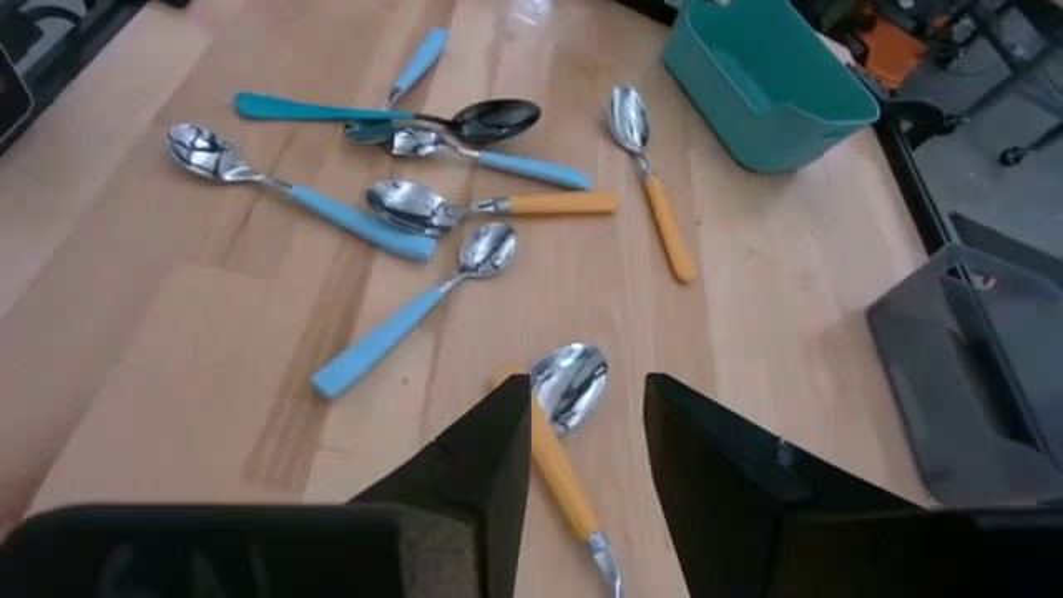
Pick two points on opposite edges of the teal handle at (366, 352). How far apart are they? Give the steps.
True size ≈ 8.9 cm
Edges: (317, 392), (445, 290)
Size in pixels = √((445 - 317)² + (392 - 290)²) = 164 px
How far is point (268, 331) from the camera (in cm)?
26.7
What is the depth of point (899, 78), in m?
2.717
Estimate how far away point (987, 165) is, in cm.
311.5
